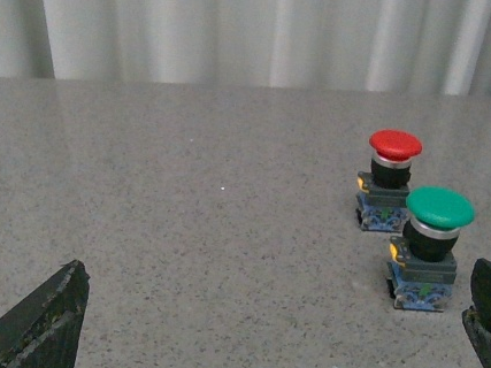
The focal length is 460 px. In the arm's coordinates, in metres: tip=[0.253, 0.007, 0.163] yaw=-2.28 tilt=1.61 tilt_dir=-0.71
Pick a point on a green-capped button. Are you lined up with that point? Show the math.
Green-capped button: pixel (429, 245)
Going straight down, the gripper lands: below the image
Offset right in the image ≈ 0.113 m
Offset up in the image ≈ 0.140 m
Image right, in the arm's axes = (cos(yaw), sin(yaw)) = (cos(-2.28), sin(-2.28)) = (-0.651, -0.759)
Image up, in the arm's axes = (-sin(yaw), cos(yaw)) = (0.759, -0.651)
Move = offset right · image right + offset up · image up = 0.113 · (-0.651, -0.759) + 0.140 · (0.759, -0.651) = (0.033, -0.177) m
Target = tip + move = (0.253, 0.007) + (0.033, -0.177) = (0.286, -0.170) m
Distance to move = √(0.033² + (-0.177)²) = 0.180 m
Lined up (within 0.02 m)? 0.180 ≥ 0.02, so no
